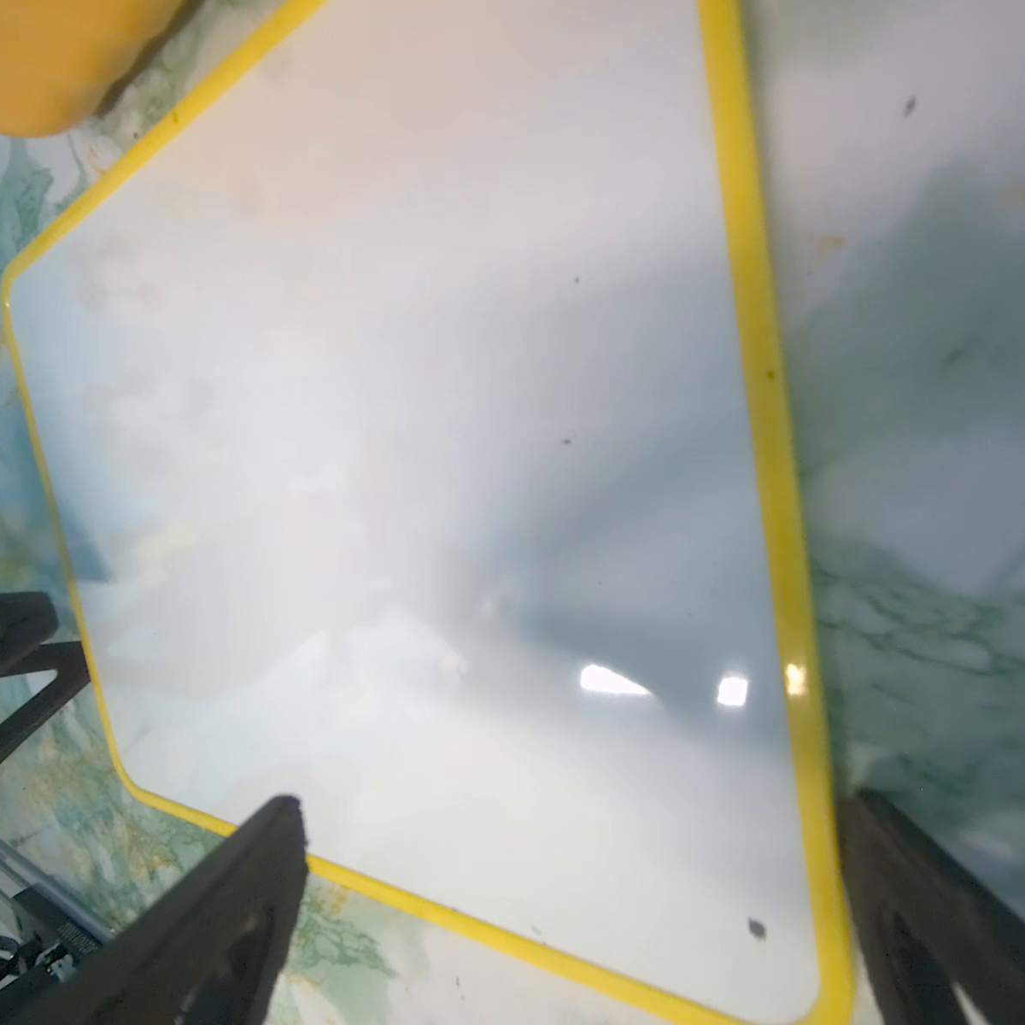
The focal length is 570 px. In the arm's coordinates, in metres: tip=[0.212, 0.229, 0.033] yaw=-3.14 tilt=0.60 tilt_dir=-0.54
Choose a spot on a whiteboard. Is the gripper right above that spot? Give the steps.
Whiteboard: pixel (376, 325)
Where the gripper would land: (621, 748)
Error right in the image: about -0.063 m
Error up in the image: about 0.081 m
Image right, in the arm's axes = (cos(yaw), sin(yaw)) = (cos(-3.14), sin(-3.14)) = (-1.000, -0.002)
Image up, in the arm's axes = (-sin(yaw), cos(yaw)) = (0.002, -1.000)
Move = error right * image right + error up * image up = -0.063 * (-1.000, -0.002) + 0.081 * (0.002, -1.000) = (0.063, -0.081) m
Goal = tip + move = (0.212, 0.229) + (0.063, -0.081) = (0.275, 0.148) m
Distance to move = sqrt(0.063^2 + (-0.081)^2) = 0.103 m
Lined up (within 0.02 m)? 0.103 >= 0.02, so no
